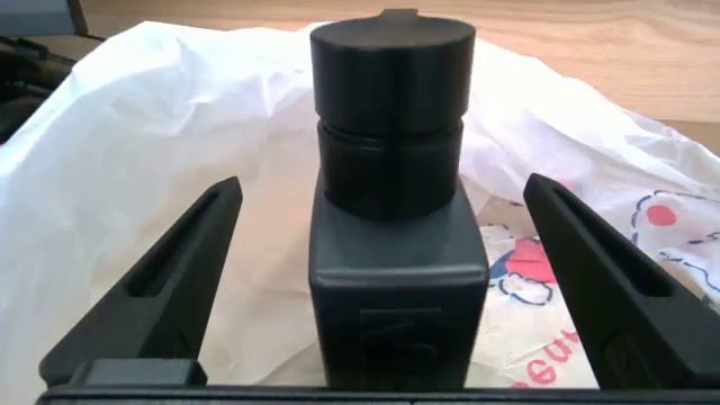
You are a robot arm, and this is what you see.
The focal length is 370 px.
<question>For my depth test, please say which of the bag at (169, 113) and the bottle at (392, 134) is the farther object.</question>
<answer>The bag sits farther back.</answer>
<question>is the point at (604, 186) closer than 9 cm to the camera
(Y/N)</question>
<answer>N.</answer>
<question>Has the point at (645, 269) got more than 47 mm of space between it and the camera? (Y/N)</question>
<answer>Y.</answer>
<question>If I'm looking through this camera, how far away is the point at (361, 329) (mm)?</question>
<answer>67 mm, roughly.</answer>
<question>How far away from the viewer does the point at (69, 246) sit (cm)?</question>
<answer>I'd estimate 9.4 cm.</answer>
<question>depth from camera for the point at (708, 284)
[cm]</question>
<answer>Somewhere near 15.0 cm.</answer>
